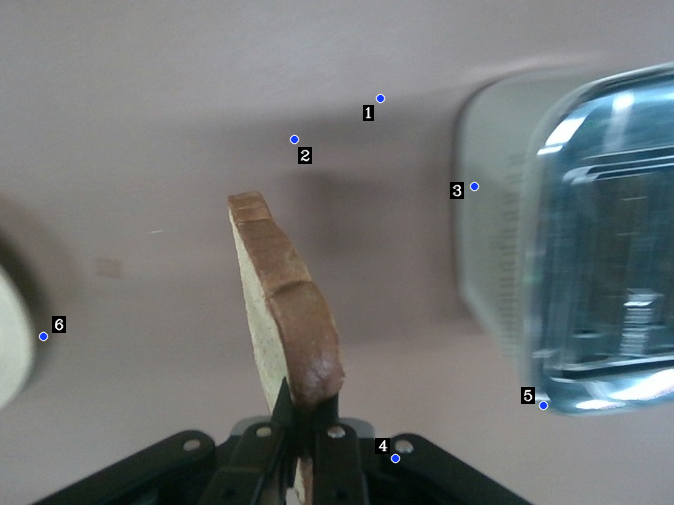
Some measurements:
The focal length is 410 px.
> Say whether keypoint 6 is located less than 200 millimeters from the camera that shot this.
No
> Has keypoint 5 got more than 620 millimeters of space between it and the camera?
No
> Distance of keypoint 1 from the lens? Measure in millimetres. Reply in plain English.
393 millimeters, roughly.
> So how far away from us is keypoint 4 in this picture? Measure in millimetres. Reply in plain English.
Roughly 106 millimeters from the viewpoint.
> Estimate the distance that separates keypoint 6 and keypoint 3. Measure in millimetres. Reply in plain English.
Approximately 517 millimeters.
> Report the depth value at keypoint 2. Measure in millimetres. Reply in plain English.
That's 405 millimeters.
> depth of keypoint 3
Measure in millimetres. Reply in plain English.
It's about 371 millimeters away.
